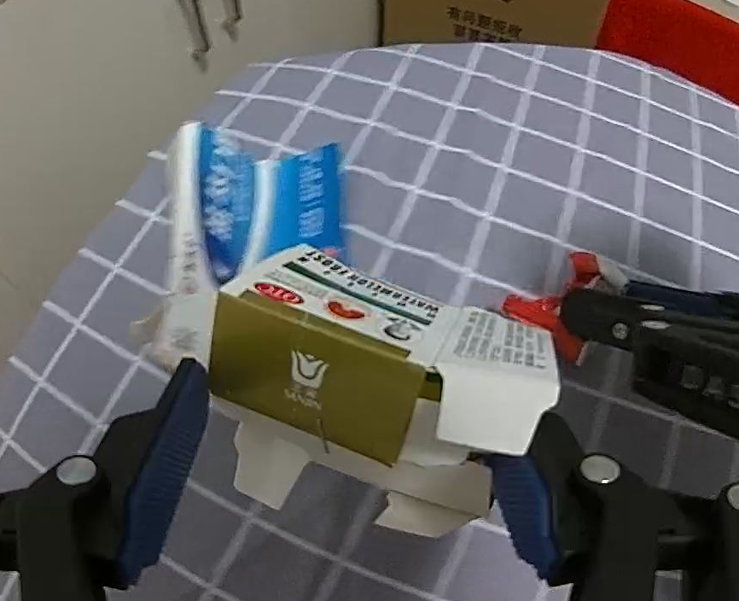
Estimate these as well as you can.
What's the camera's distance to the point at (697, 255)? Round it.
roughly 24 cm

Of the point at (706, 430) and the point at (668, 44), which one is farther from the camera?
the point at (668, 44)

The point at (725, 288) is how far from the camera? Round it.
roughly 23 cm

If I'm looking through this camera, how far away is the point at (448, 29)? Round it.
roughly 97 cm

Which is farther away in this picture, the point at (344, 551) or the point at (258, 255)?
the point at (258, 255)

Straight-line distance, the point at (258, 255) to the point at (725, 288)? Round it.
roughly 24 cm

